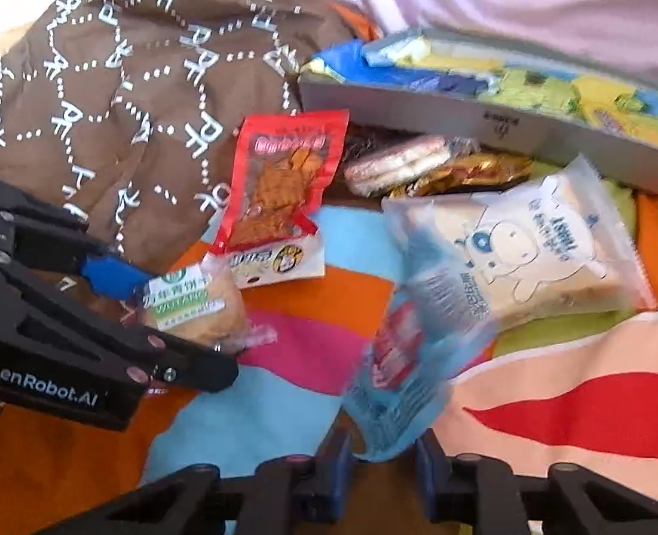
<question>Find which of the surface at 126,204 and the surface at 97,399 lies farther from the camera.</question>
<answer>The surface at 126,204 lies farther out.</answer>
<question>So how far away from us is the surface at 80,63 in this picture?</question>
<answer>The camera is 0.353 m from the surface at 80,63.</answer>
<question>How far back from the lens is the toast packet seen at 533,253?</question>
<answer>0.215 m or so.</answer>
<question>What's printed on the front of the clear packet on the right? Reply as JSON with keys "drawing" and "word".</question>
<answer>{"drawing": "white cartoon animal", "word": "TOAST"}</answer>
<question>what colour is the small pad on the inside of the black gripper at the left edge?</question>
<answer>The pad is blue.</answer>
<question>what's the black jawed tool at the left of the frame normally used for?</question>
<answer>Gripping and picking up objects</answer>
